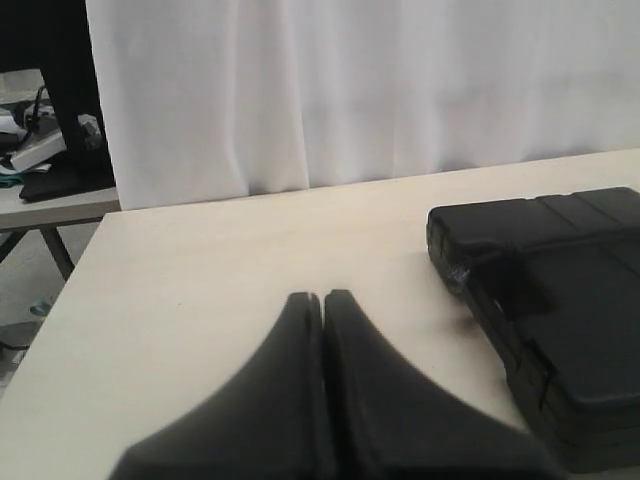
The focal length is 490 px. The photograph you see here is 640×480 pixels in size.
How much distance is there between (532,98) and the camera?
0.697 meters

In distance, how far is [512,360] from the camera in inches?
12.51

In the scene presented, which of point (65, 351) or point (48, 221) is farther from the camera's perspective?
point (48, 221)

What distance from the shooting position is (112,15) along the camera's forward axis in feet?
1.824

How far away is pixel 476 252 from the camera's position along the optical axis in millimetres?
410

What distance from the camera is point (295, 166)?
673mm

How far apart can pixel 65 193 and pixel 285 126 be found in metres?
0.357

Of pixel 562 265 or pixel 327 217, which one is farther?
pixel 327 217

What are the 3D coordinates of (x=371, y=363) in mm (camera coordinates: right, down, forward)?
(9, 24, 81)

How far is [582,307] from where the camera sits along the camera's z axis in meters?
0.327

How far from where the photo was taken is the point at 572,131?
73.0cm

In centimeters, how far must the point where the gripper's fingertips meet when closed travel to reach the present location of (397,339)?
30.6

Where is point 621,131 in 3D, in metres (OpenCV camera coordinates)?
(0.451, -0.128, 0.740)

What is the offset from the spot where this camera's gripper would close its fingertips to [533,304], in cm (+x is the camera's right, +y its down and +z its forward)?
(14.4, 2.7, 21.7)

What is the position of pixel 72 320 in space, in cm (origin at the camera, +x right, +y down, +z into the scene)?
(-23.2, 9.7, 47.0)

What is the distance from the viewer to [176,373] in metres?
0.397

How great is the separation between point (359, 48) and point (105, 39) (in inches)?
11.85

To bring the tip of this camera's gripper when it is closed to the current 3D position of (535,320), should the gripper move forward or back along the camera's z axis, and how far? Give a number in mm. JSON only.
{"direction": "forward", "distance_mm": 201}

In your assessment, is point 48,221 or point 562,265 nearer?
point 562,265

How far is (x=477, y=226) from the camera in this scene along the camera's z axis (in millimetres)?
447

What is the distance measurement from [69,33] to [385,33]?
0.431m

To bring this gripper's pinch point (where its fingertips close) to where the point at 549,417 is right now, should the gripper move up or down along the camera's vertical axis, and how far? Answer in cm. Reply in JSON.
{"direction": "down", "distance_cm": 8.1}

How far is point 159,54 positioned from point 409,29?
30.7 centimetres

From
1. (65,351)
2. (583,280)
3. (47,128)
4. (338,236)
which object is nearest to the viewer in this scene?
(583,280)

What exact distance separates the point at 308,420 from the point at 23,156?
0.877m

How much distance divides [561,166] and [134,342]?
23.65 inches

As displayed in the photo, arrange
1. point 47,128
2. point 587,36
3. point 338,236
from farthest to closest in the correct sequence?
point 47,128 → point 587,36 → point 338,236
